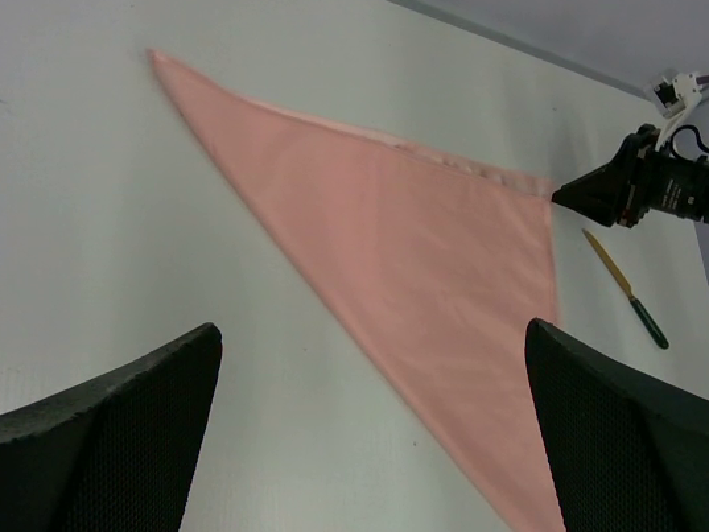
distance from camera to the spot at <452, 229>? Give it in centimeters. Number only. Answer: 56.2
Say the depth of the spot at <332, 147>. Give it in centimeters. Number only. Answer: 51.8
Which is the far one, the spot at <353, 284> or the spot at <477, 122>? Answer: spot at <477, 122>
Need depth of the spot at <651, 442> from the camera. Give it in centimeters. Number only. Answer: 7.9
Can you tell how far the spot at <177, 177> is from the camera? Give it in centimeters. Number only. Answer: 44.0
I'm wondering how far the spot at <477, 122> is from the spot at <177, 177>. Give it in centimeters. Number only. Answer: 36.6
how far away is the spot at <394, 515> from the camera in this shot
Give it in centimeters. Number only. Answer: 45.0
